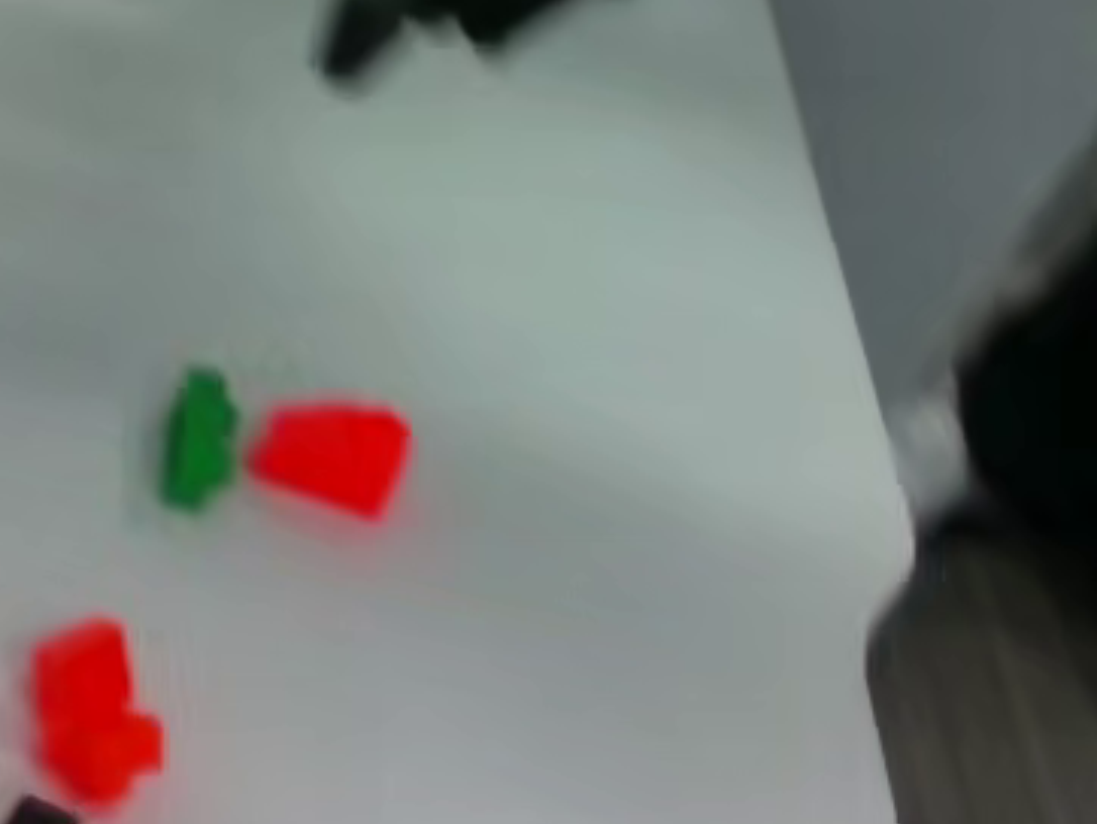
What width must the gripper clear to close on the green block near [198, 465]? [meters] 0.016
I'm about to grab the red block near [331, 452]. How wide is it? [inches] 1.3
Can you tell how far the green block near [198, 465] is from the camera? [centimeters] 40.1
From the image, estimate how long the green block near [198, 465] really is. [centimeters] 3.2
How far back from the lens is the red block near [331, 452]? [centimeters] 41.7
